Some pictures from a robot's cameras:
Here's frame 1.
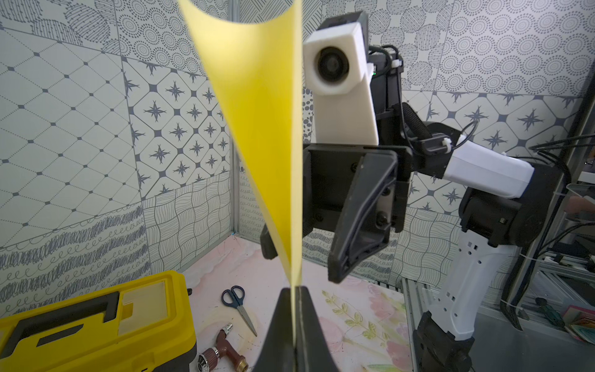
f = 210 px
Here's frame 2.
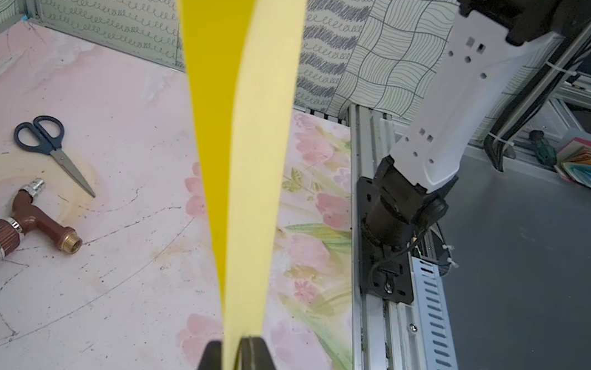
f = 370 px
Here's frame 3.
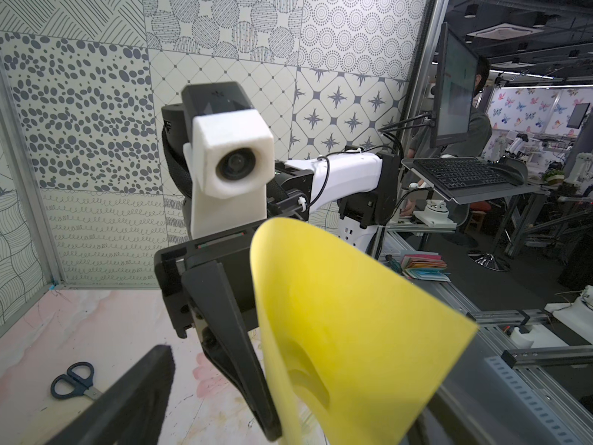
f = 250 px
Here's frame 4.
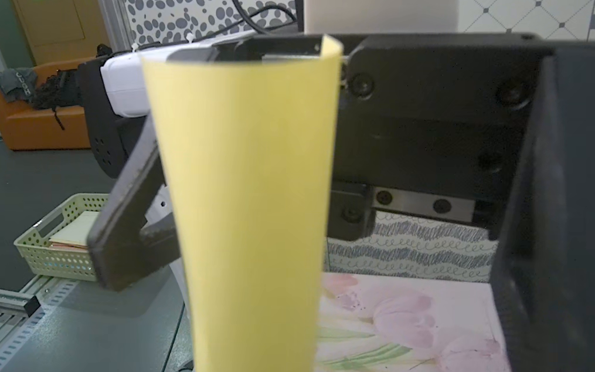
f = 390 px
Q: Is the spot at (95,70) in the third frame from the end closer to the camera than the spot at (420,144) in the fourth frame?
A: No.
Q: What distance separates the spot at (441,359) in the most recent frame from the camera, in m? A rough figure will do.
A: Around 0.59 meters.
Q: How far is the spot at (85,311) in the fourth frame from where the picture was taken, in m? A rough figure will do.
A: Around 0.71 meters.
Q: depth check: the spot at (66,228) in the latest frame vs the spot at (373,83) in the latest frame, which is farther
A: The spot at (66,228) in the latest frame.
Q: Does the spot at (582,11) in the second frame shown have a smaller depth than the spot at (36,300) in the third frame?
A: Yes.
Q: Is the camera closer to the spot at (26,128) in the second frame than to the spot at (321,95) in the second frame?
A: Yes.
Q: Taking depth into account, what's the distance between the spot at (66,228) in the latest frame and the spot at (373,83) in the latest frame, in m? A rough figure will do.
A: Around 0.98 meters.
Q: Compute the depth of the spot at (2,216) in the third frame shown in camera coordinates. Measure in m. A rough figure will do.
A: Around 0.57 meters.
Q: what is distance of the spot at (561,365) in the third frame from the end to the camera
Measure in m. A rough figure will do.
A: Around 0.56 meters.
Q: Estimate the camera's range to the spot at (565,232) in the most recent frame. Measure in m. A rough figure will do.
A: Around 0.07 meters.
